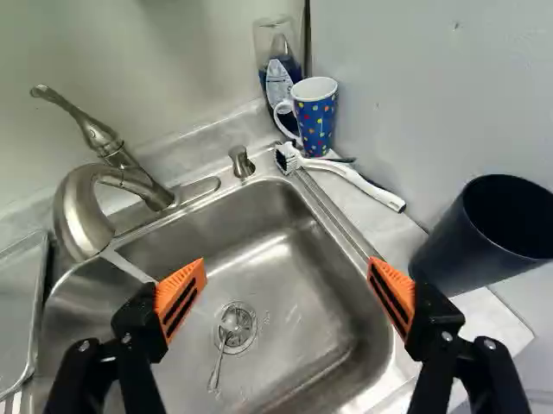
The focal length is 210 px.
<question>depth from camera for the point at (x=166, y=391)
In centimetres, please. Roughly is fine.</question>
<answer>Approximately 44 cm.</answer>
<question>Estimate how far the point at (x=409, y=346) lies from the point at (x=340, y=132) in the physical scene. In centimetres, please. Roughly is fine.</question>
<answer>Approximately 43 cm.</answer>
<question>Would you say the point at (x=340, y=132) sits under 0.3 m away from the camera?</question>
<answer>No.</answer>
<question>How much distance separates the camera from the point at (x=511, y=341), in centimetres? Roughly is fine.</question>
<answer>Approximately 25 cm.</answer>
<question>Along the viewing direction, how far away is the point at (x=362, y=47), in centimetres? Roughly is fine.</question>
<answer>Approximately 30 cm.</answer>
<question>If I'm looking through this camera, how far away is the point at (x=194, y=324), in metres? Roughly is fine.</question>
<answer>Approximately 0.51 m.</answer>
